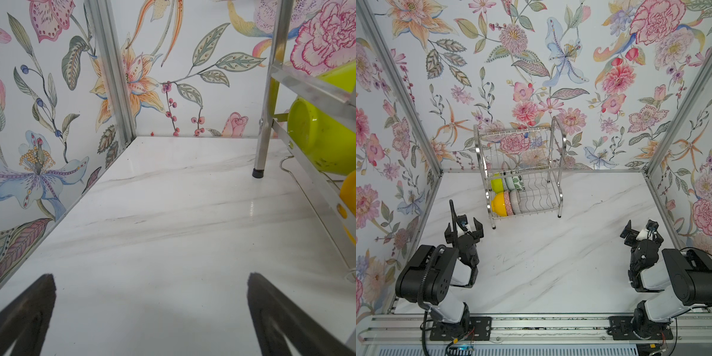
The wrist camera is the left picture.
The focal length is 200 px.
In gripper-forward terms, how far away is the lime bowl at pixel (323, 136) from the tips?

120 mm.

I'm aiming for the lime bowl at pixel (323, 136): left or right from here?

Right.

